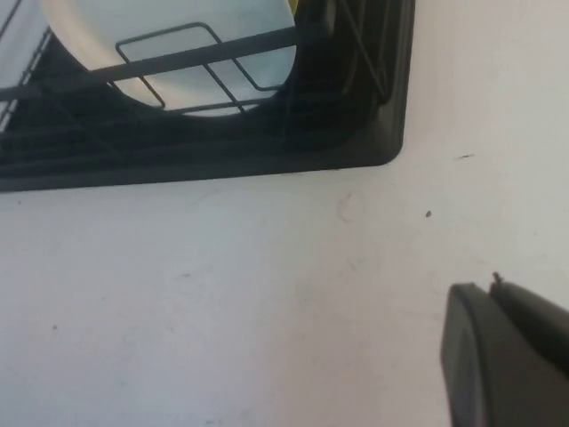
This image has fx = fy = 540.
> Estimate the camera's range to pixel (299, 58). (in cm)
39.8 cm.
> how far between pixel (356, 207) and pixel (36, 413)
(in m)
0.285 m.
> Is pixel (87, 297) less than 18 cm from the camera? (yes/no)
No.
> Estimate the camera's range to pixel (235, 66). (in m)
0.399 m.
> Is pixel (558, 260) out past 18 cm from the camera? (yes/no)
Yes.
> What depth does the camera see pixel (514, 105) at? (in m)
0.365 m.
